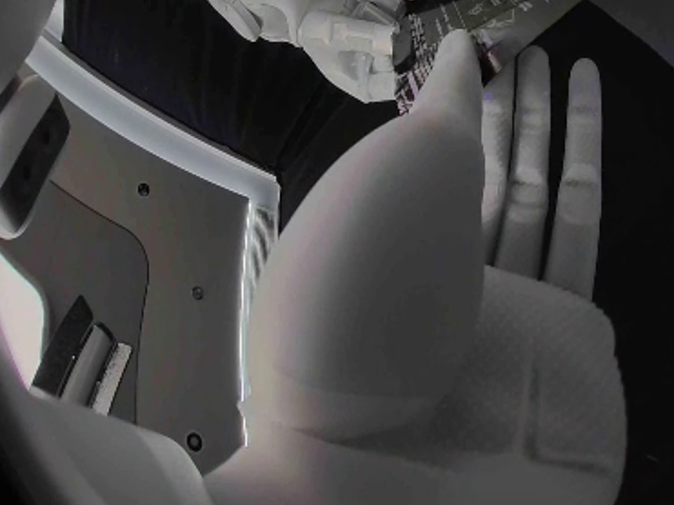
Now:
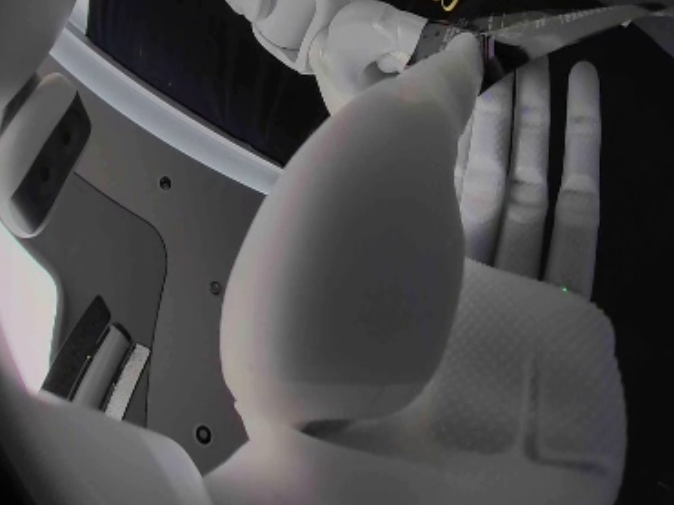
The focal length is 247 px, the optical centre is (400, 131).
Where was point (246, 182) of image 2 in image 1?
[226, 185]
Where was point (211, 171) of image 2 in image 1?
[190, 175]
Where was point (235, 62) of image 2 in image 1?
[209, 63]
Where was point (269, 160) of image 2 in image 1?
[247, 161]
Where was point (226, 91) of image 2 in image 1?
[201, 93]
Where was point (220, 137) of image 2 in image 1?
[197, 139]
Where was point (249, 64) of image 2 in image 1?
[224, 64]
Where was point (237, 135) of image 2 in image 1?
[214, 137]
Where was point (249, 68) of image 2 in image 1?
[224, 67]
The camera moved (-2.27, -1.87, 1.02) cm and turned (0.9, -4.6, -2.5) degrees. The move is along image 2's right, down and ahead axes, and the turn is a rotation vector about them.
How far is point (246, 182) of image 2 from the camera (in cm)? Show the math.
Same point in image 1: (226, 185)
Lens distortion: too large to triangulate
Depth by eye ≈ 139.3 cm
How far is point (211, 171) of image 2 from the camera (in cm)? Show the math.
Same point in image 1: (190, 175)
Lens distortion: too large to triangulate
Depth by eye ≈ 125.0 cm
